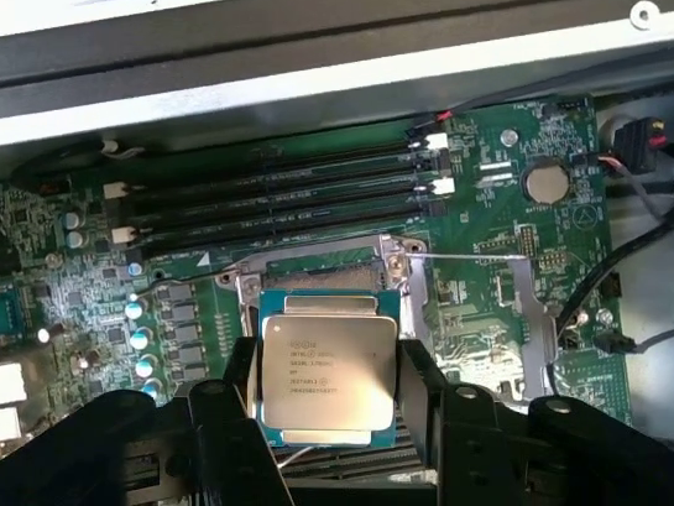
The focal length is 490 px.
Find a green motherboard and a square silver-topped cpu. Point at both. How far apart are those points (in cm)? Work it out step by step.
Green motherboard: at (125, 249), depth ≈ 23.8 cm
Square silver-topped cpu: at (329, 364), depth ≈ 13.9 cm
Gap in the image plane ≈ 9.6 cm
Depth gap = 23.8 - 13.9 = 9.9 cm
Straight-line distance = √(gap in the image plane² + depth gap²) = √(9.6² + 9.9²) = 13.8 cm
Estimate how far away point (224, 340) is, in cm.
24.1
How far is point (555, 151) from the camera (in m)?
0.24
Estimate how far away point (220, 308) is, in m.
0.24
